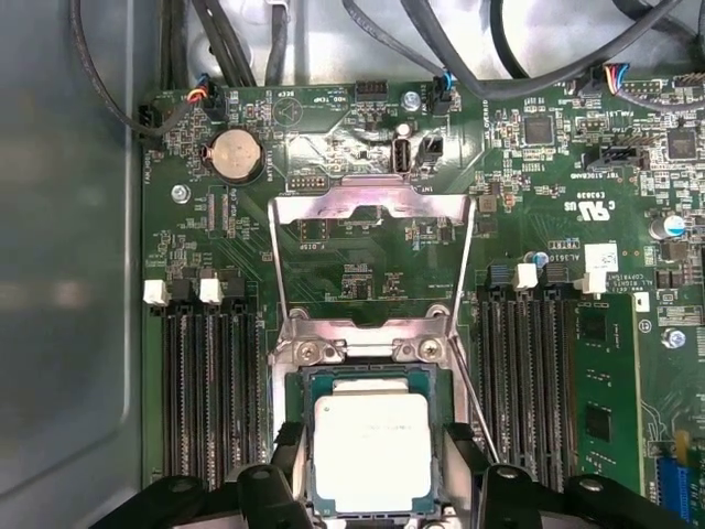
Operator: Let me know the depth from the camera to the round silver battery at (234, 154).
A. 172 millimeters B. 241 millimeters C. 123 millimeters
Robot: A
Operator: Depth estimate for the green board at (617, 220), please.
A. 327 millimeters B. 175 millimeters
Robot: B
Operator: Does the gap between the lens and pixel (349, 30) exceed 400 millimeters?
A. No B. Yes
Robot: A
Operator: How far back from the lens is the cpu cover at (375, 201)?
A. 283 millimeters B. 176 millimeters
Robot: B
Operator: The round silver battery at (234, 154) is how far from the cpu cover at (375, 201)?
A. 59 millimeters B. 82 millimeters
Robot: A
